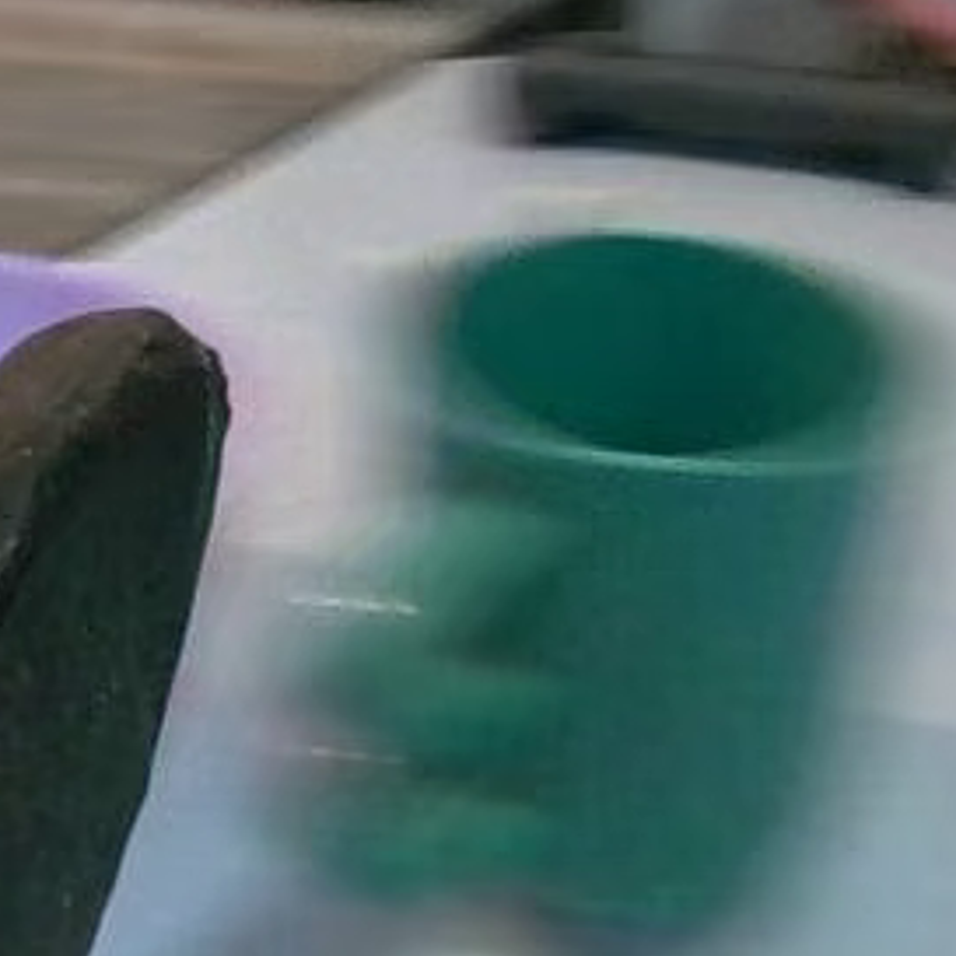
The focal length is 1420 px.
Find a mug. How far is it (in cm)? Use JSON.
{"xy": [625, 562], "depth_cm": 18.3}
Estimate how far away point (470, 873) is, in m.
0.20
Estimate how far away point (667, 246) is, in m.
0.25
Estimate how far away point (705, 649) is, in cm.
19.2
